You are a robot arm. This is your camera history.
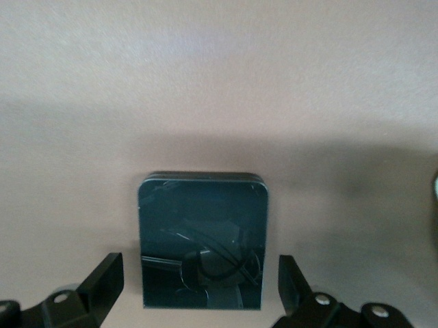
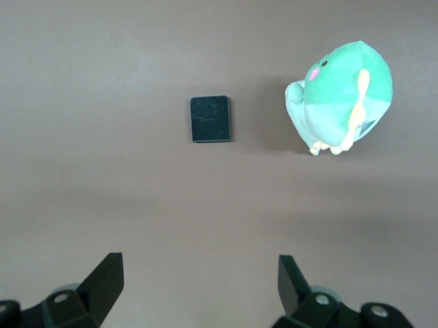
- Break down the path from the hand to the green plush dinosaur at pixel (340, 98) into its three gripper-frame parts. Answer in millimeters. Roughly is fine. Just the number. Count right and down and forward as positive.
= (+154, -120, +161)
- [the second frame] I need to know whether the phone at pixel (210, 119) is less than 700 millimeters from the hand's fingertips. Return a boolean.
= True
